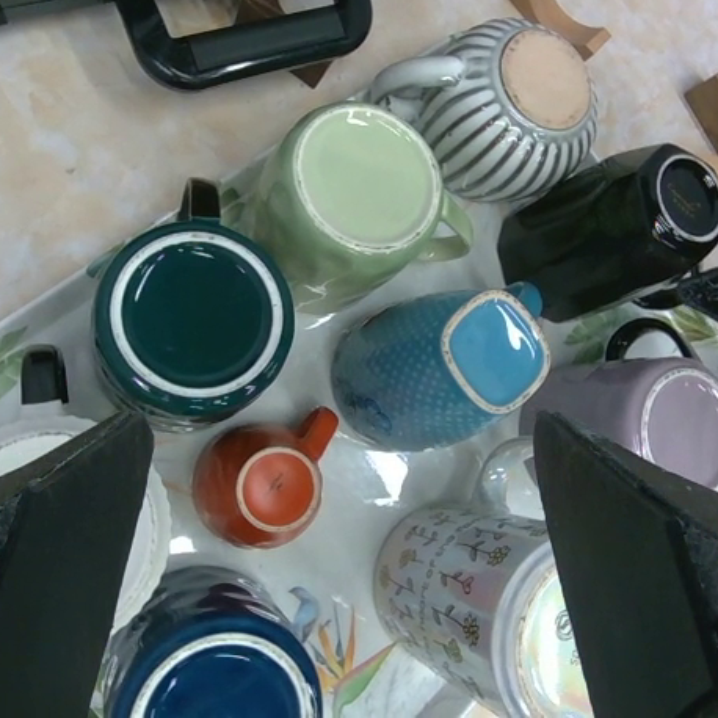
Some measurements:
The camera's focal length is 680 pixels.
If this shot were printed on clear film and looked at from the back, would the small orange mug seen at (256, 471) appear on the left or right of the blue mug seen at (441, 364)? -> right
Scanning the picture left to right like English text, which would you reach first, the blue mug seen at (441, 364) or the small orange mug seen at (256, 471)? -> the small orange mug
